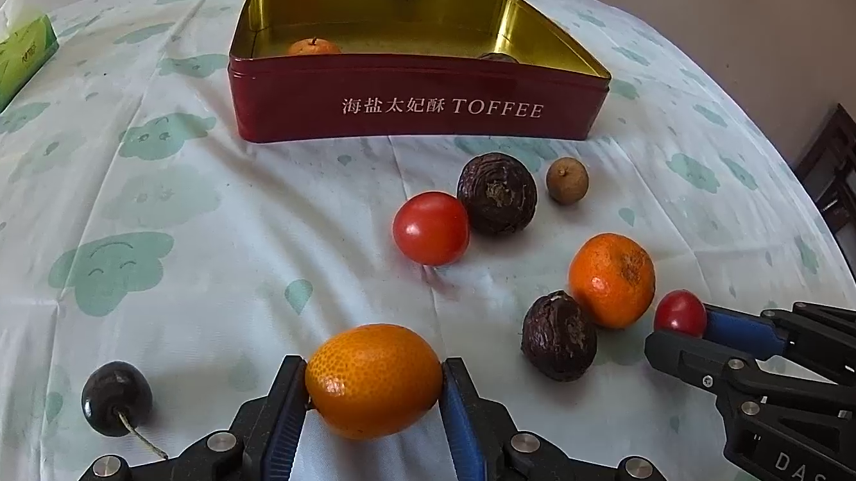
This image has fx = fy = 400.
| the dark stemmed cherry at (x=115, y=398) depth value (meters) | 0.11 |
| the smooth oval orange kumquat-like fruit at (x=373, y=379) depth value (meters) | 0.10 |
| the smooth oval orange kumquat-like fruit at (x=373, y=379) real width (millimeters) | 37 |
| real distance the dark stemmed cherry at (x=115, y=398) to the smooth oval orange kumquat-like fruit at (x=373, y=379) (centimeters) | 9 |
